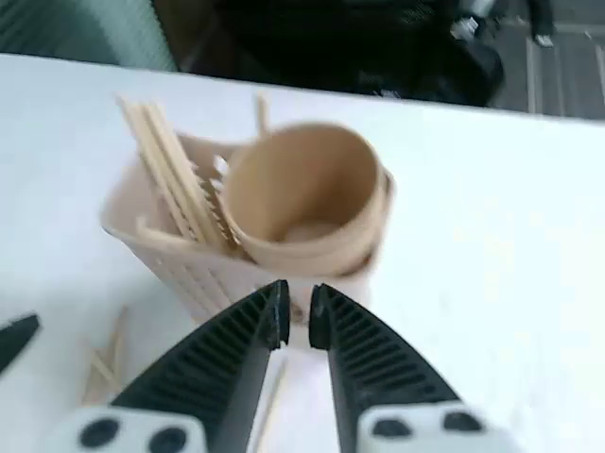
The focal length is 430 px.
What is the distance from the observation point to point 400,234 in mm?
383

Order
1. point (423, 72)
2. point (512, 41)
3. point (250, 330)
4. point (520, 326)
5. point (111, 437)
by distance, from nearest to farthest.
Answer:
point (111, 437) → point (250, 330) → point (520, 326) → point (423, 72) → point (512, 41)

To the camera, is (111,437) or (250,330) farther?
(250,330)

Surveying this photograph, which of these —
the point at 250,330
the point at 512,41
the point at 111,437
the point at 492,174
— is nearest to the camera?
the point at 111,437

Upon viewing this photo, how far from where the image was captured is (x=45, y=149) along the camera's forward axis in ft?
1.50

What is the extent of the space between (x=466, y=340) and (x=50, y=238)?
37.8 cm

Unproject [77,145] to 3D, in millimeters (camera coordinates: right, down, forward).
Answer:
(-250, -87, 457)

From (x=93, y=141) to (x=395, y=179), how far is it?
323 millimetres

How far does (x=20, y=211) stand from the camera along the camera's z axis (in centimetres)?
41.7

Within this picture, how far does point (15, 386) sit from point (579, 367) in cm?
43.1

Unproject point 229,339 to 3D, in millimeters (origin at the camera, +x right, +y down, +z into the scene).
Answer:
(-20, 28, 105)

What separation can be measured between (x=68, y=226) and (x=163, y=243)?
0.23m

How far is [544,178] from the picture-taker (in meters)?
0.40

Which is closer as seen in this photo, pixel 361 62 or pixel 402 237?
pixel 402 237

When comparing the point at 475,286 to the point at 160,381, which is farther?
the point at 475,286

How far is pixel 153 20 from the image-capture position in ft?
3.62

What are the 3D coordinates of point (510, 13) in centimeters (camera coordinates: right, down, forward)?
(80.9, -86.8, 173.7)

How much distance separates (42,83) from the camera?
0.51 meters

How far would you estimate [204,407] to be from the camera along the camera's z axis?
83 millimetres

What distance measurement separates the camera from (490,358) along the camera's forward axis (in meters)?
0.33

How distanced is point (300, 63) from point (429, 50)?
0.26 meters

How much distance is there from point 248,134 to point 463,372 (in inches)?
12.06

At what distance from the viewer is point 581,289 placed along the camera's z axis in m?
0.35
